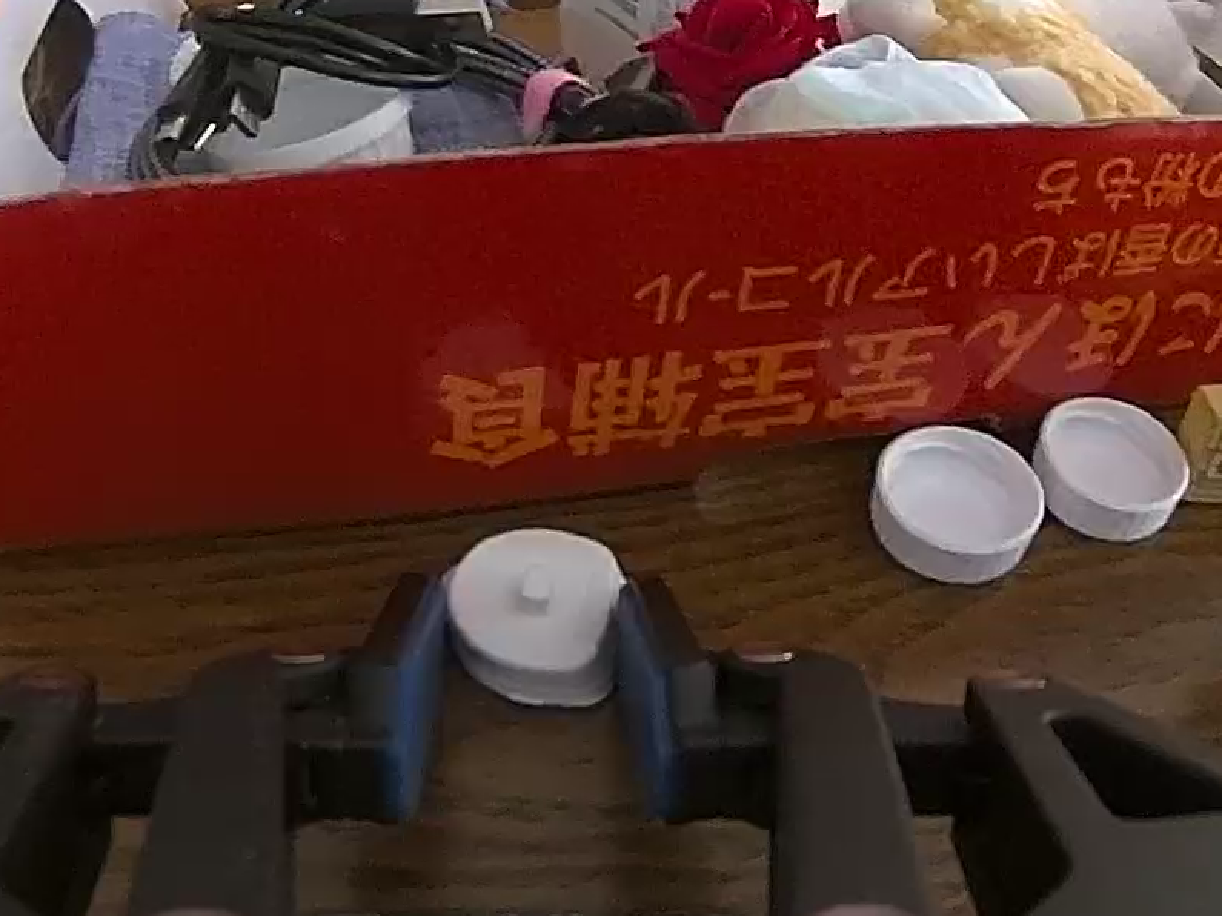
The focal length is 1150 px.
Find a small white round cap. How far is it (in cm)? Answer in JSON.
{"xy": [535, 627], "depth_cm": 15.1}
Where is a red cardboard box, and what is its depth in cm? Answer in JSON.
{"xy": [394, 340], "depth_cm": 16.3}
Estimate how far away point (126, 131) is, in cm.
23.9
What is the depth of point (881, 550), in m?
0.186
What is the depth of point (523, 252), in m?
0.157
